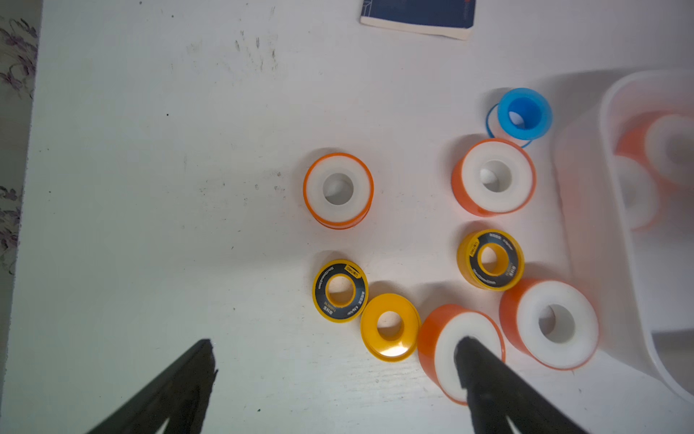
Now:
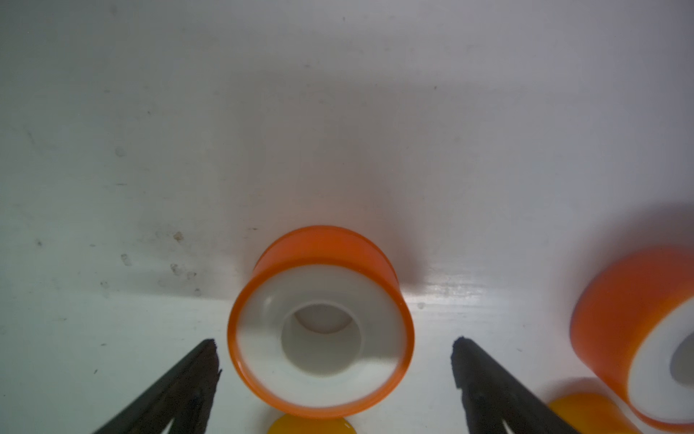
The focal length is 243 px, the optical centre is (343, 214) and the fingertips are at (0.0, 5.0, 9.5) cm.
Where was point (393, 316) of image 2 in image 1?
[364, 174]
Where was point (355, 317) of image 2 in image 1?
[351, 178]
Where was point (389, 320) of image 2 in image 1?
[364, 177]
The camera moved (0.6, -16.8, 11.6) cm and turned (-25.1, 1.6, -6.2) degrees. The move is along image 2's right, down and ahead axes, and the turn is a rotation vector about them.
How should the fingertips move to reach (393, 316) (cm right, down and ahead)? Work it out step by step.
Same point in image 1: (364, 174)
Lens distortion: small
Without the rotation = (364, 174) rotated by (25.1, -1.6, 6.2) degrees = (372, 51)
Parallax in y = 51 - 316 = -265 px
Pixels from centre = 51 - 214 = -163 px
Depth = (focal length * move down - pixels from centre * move ahead) / parallax = (243 * (-16.8) - (-163) * 11.6) / (-265) = (-4082.4 - (-1890.8)) / (-265) = -2191.6 / (-265) = 8.3 cm
Right of the camera: about 1.7 cm
Down from the camera: about 3.3 cm
From the fingertips = (right, down, depth) - fingertips = (1.7, 3.3, 8.3) - (0.0, 5.0, 9.5) = (1.7, -1.7, -1.2) cm
Between the fingers? no
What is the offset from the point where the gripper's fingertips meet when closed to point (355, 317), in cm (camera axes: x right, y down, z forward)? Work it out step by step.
Same point in image 1: (351, 178)
Lens distortion: small
Without the rotation = (351, 178) rotated by (25.1, -1.6, 6.2) degrees = (356, 54)
Parallax in y = 54 - 317 = -263 px
Pixels from centre = 54 - 214 = -160 px
Depth = (focal length * move down - pixels from centre * move ahead) / parallax = (243 * (-16.8) - (-160) * 11.6) / (-263) = (-4082.4 - (-1856)) / (-263) = -2226.4 / (-263) = 8.5 cm
Right of the camera: about 0.4 cm
Down from the camera: about 3.3 cm
From the fingertips = (right, down, depth) - fingertips = (0.4, 3.3, 8.5) - (0.0, 5.0, 9.5) = (0.4, -1.7, -1.0) cm
Between the fingers? no
